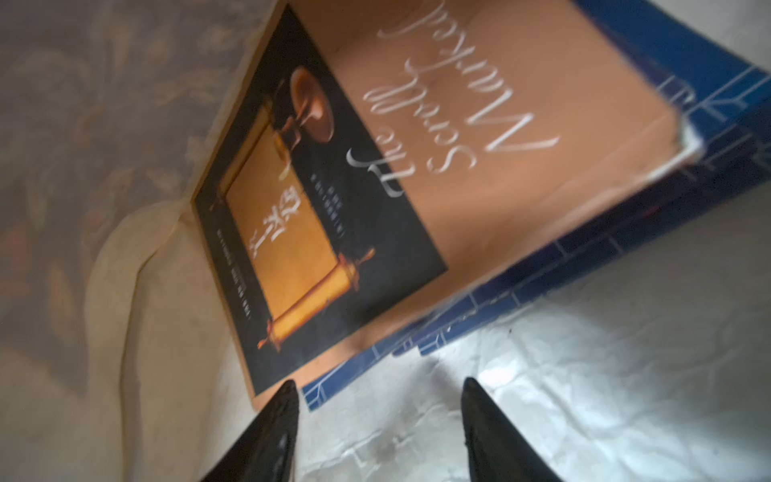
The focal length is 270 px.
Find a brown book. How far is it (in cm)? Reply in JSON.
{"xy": [432, 133], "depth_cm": 9.2}
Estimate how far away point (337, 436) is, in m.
0.174
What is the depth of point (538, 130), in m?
0.075
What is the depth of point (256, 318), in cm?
14.5
